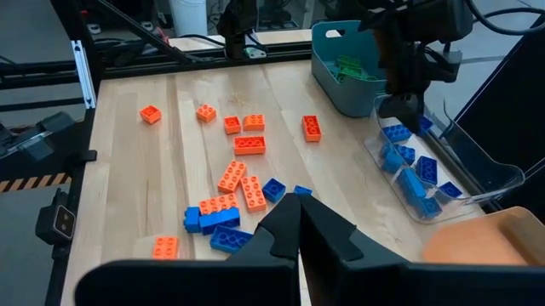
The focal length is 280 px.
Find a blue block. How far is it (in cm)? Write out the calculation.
Pixel: (227, 240)
Opposite edges: (227, 251), (233, 229)
Size in the image = √((233 − 227)² + (251 − 229)²) = 23 px
Real size ≈ 3.5 cm
Depth = focal length × real size ÷ size in the image = 280 × 3.5 ÷ 23 = 42.6 cm
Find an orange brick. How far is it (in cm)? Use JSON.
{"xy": [256, 204], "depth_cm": 47.7}
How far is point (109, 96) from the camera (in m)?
0.662
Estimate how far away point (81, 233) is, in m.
0.444
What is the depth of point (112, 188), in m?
0.502
